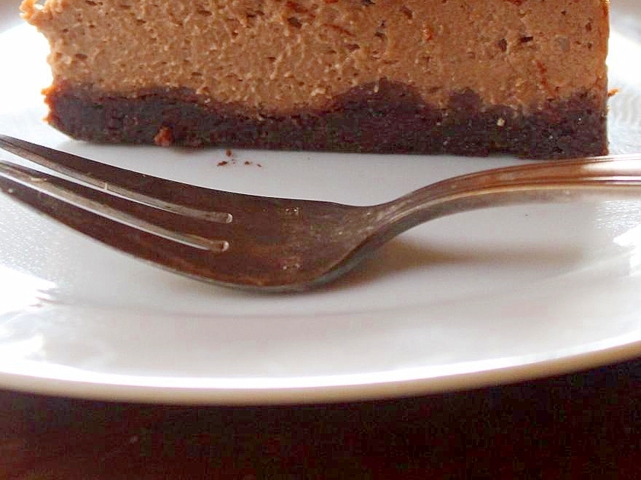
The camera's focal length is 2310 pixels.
Tell me how far into the scene the fork tine at (127,179) sits, measured from the camera. Answer: 316 millimeters.
wondering how long the chocolate crumb crust at (335,124) is Answer: 82 millimeters.
